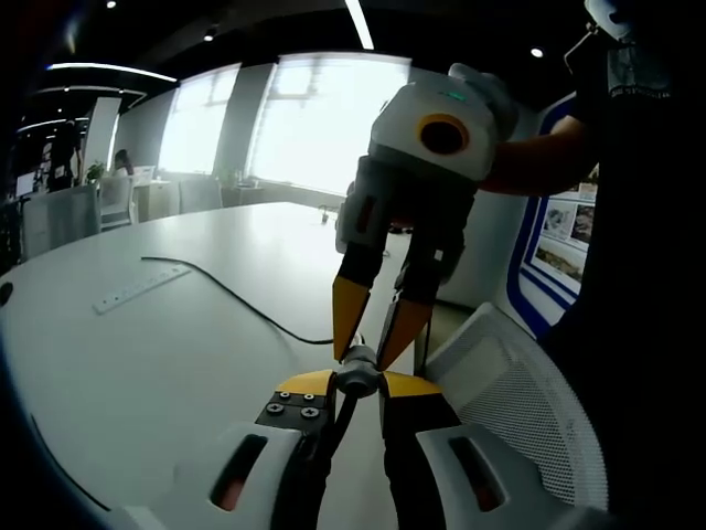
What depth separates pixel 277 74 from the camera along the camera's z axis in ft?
7.593

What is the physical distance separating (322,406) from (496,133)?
16.0 centimetres

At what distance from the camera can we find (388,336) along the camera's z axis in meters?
0.132

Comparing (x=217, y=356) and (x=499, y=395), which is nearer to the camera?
(x=499, y=395)

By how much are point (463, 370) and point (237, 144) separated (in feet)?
11.640

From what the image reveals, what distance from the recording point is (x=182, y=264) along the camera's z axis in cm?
51.5

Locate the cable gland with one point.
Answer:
[355, 377]

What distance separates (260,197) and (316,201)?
28.86 inches

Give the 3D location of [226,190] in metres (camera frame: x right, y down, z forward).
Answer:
(-1.512, -0.887, 2.305)

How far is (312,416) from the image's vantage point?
0.225 feet

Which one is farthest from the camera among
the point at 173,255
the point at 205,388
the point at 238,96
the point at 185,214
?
the point at 238,96

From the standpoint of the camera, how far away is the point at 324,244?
3.262 ft

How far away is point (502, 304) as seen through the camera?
1.977m

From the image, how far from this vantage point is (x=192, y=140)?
2883mm

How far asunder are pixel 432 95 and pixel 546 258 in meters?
1.986

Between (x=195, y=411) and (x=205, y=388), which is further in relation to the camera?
(x=205, y=388)

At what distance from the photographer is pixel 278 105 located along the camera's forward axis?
2456 mm

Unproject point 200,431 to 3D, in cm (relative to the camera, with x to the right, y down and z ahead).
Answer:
(-18.0, 18.8, 17.2)
